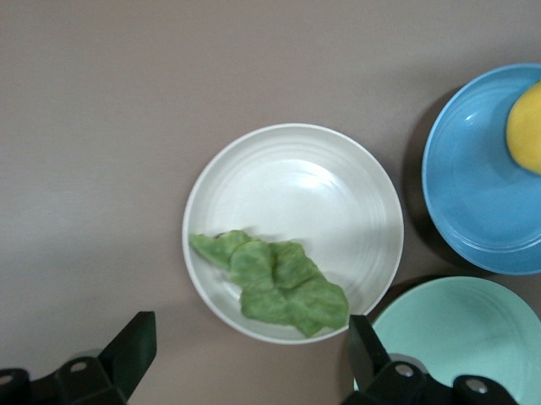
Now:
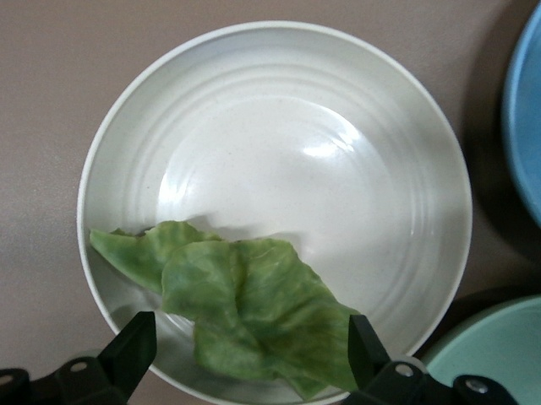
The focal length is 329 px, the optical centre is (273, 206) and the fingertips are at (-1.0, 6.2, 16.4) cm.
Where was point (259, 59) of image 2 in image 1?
[285, 140]
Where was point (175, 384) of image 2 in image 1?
[234, 324]
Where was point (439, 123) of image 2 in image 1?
[385, 178]
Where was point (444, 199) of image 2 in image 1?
[389, 221]
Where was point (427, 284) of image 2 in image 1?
[380, 270]
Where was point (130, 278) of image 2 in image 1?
[212, 261]
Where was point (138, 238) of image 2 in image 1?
[214, 239]
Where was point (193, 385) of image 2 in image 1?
[244, 325]
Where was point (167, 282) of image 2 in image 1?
[234, 264]
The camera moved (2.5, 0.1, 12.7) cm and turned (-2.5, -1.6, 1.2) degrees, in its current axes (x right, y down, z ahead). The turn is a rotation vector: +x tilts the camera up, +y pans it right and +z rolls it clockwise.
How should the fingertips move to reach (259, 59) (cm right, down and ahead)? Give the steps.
Same point in image 1: (285, 140)
Lens distortion: small
With the camera's turn undone = (285, 140) rotated by (2.5, 1.6, -1.2) degrees = (293, 124)
Disparity in y = 124 − 59 = 65 px
Pixels from centre = 124 − 206 = -82 px
Depth = (focal length × move down − pixels from centre × move ahead) / disparity = (329 × 0.1 − (-82) × 12.7) / 65 = (32.9 − (-1041.4)) / 65 = 1074.3 / 65 = 16.5 cm
Right of the camera = (x − centre x) × depth / focal length = (259 − 273) × 16.5 / 329 = -0.7 cm
Down from the camera = (y − centre y) × depth / focal length = (59 − 206) × 16.5 / 329 = -7.4 cm
Offset = (right, down, depth) − fingertips = (-0.7, -7.4, 16.5) − (-1.0, 6.2, 16.4) = (0.3, -13.6, 0.1) cm
Between the fingers? no
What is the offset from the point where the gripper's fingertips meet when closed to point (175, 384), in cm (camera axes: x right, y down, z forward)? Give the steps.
Same point in image 1: (234, 324)
Lens distortion: small
With the camera's turn undone = (234, 324) rotated by (2.5, 1.6, -1.2) degrees = (246, 308)
Disparity in y = 308 − 384 = -76 px
Pixels from centre = 308 − 206 = 102 px
Depth = (focal length × move down − pixels from centre × move ahead) / disparity = (329 × 0.1 − 102 × 12.7) / (-76) = (32.9 − 1295.4) / (-76) = -1262.5 / (-76) = 16.6 cm
Right of the camera ≈ -5.0 cm
Down from the camera ≈ 9.1 cm
Offset = (right, down, depth) − fingertips = (-5.0, 9.1, 16.6) − (-1.0, 6.2, 16.4) = (-4.0, 2.9, 0.2) cm
Between the fingers? no
